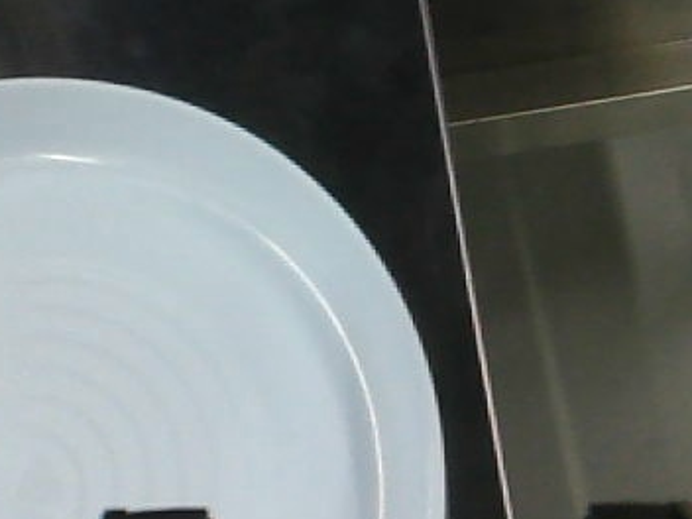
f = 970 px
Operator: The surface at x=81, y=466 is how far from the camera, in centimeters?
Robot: 21.2 centimeters.
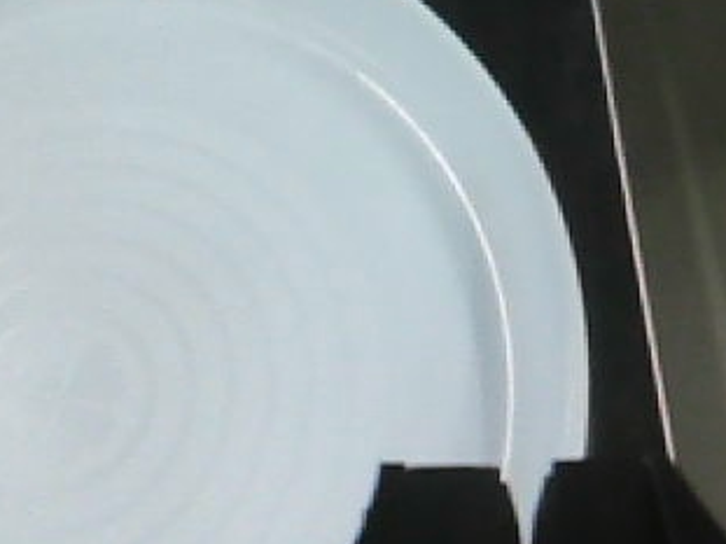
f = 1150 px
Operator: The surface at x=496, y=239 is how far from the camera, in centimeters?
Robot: 20.0 centimeters.
